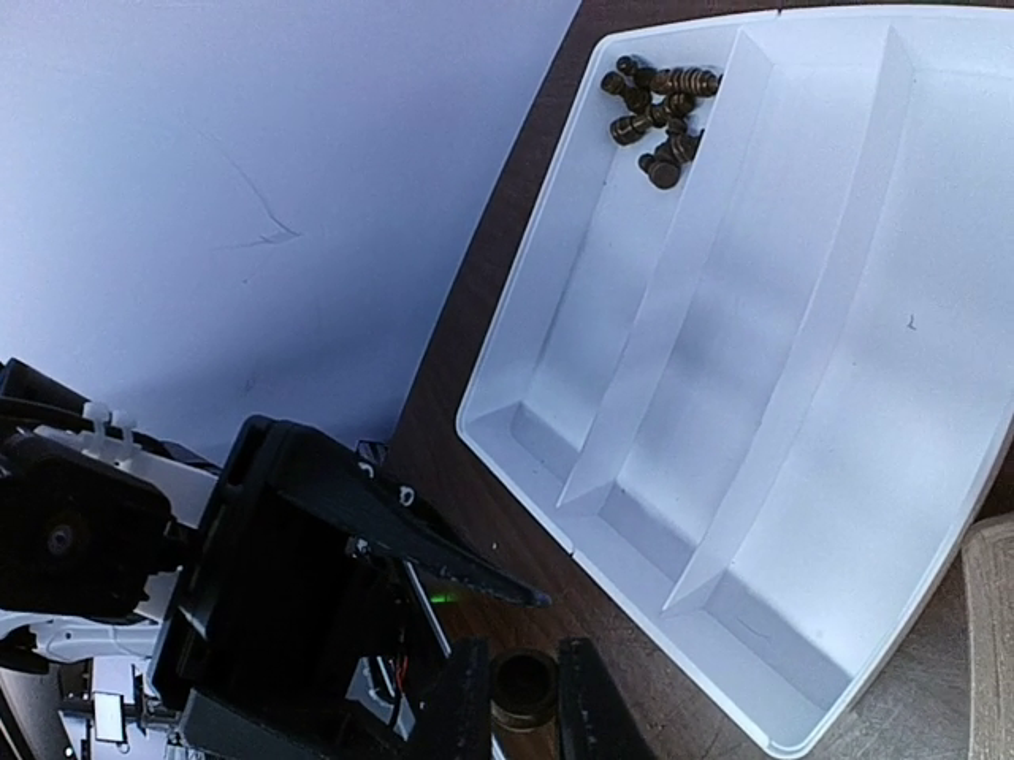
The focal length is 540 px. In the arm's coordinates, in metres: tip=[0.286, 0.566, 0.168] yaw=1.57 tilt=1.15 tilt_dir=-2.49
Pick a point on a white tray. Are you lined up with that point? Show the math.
White tray: at (740, 388)
Going straight down, the gripper lands at: (827, 598)
Gap right in the image ≈ -0.026 m
Gap up in the image ≈ 0.094 m
Image right, in the arm's axes = (cos(yaw), sin(yaw)) = (cos(1.57), sin(1.57)) = (0.001, 1.000)
Image up, in the arm's axes = (-sin(yaw), cos(yaw)) = (-1.000, 0.001)
Move = gap right · image right + gap up · image up = -0.026 · (0.001, 1.000) + 0.094 · (-1.000, 0.001) = (-0.094, -0.026) m
Target = tip + move = (0.286, 0.566) + (-0.094, -0.026) = (0.192, 0.540) m
Length of the move = √((-0.094)² + (-0.026)²) = 0.098 m
Lined up (within 0.02 m)? 0.098 ≥ 0.02, so no
